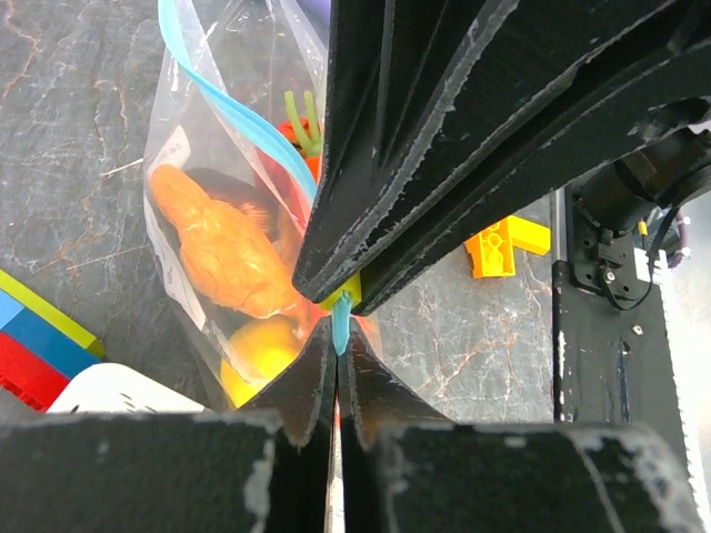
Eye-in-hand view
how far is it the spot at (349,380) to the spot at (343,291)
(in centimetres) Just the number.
2.6
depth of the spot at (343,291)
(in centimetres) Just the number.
11.3
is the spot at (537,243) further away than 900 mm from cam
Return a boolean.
false
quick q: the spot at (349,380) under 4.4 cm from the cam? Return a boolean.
false
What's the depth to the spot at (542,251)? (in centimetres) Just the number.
46.6
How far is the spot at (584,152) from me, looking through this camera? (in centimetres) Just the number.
8.0
